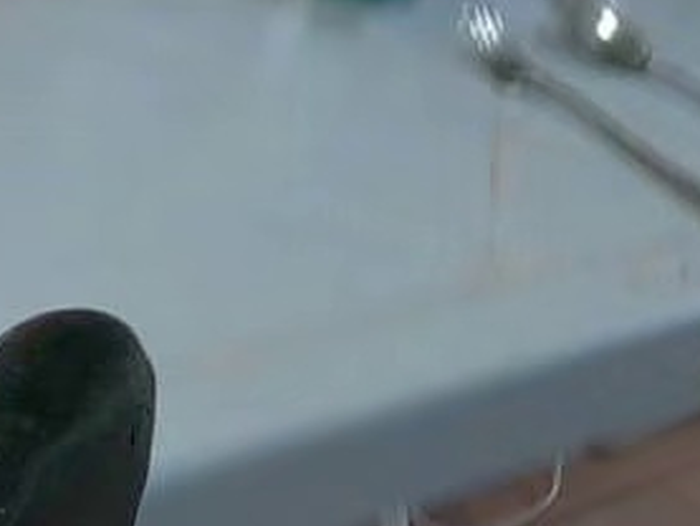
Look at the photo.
please estimate depth for the point at <382, 193>
Use a full sentence. Answer: From the viewpoint of this photo, the point at <382, 193> is 33.1 cm away.
Of the two, the point at <238, 370> and the point at <506, 269>, which one is farther back? Use a full sentence. Answer: Out of the point at <238, 370> and the point at <506, 269>, the one further from the camera is the point at <506, 269>.
whats closer to the camera the point at <251, 443> or the point at <34, 519>
Use a full sentence. Answer: Between the point at <251, 443> and the point at <34, 519>, the one that comes first in depth is the point at <34, 519>.
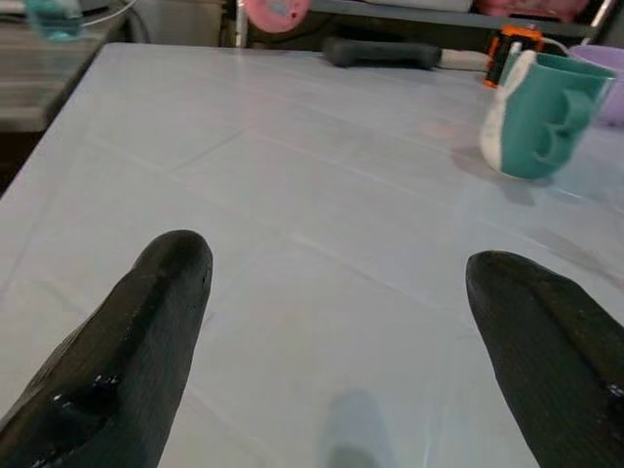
please estimate depth for the point at <304, 393>
Use a full sentence. Answer: From the viewpoint of this photo, the point at <304, 393> is 15.1 cm away.
Of the two, the point at <30, 169> and the point at <136, 306>, which one is farther back? Use a full sentence. Answer: Out of the point at <30, 169> and the point at <136, 306>, the one further from the camera is the point at <30, 169>.
whats closer to the camera the point at <554, 372> or the point at <394, 444>
Use a full sentence. Answer: Between the point at <554, 372> and the point at <394, 444>, the one that comes first in depth is the point at <554, 372>.
